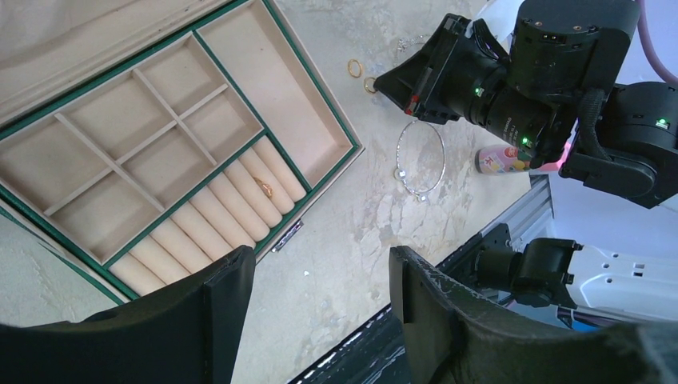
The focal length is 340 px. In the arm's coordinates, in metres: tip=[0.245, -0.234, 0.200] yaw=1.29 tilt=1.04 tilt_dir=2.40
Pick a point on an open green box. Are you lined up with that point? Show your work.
Open green box: pixel (263, 79)
Going straight down, the gripper lands at: (223, 235)
Offset right in the image ≈ 0.033 m
Offset up in the image ≈ 0.129 m
Image right, in the arm's axes = (cos(yaw), sin(yaw)) = (cos(1.29), sin(1.29)) = (0.277, 0.961)
Image up, in the arm's axes = (-sin(yaw), cos(yaw)) = (-0.961, 0.277)
Move = offset right × image right + offset up × image up = 0.033 × (0.277, 0.961) + 0.129 × (-0.961, 0.277) = (-0.115, 0.067) m
Goal = tip + move = (0.245, -0.234) + (-0.115, 0.067) = (0.130, -0.167) m
Distance to move = √((-0.115)² + 0.067²) = 0.133 m
Lined up (within 0.02 m)? 0.133 ≥ 0.02, so no
